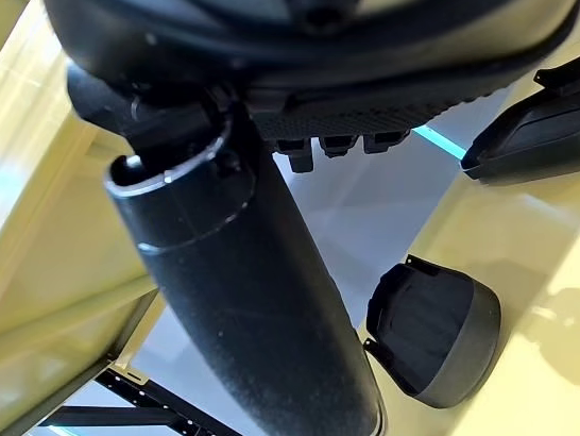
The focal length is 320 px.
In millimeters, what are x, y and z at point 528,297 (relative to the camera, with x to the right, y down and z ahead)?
(213, 70, 279)

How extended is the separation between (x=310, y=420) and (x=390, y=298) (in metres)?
0.459

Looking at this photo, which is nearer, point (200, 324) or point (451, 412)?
point (200, 324)

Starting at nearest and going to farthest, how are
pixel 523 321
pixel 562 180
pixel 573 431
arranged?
pixel 573 431
pixel 523 321
pixel 562 180

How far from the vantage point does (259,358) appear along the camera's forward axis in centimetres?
6.5

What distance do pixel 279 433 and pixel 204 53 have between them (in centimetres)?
7.8

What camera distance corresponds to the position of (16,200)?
0.580ft

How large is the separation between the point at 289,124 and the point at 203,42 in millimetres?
25

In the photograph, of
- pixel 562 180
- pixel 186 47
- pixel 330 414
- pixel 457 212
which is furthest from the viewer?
pixel 457 212

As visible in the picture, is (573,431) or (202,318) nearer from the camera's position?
(202,318)

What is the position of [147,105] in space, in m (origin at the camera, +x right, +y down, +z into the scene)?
(-0.023, -0.018, 0.053)

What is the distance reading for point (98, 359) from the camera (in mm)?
602

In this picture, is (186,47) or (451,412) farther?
(451,412)

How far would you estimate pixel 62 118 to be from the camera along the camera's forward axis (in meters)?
0.173

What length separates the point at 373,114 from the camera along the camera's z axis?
2.65 inches

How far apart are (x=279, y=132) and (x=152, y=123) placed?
2.6cm

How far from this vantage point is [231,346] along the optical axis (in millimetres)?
64

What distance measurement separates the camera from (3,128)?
0.573 feet

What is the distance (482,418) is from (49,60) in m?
0.382

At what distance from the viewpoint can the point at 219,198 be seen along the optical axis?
53 mm

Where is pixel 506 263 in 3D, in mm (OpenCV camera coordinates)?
(228, 47, 331)

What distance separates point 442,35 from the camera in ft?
0.160

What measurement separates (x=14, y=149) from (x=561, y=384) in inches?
14.36
